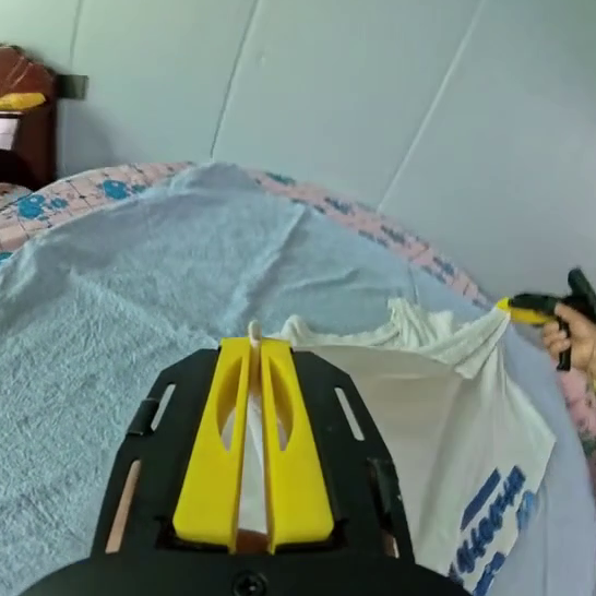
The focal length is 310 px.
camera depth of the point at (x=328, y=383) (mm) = 97
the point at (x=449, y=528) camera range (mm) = 240
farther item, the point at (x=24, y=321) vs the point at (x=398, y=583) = point at (x=24, y=321)
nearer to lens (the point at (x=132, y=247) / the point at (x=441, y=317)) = point at (x=132, y=247)
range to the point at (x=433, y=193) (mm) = 898
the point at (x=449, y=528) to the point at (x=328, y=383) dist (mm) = 290
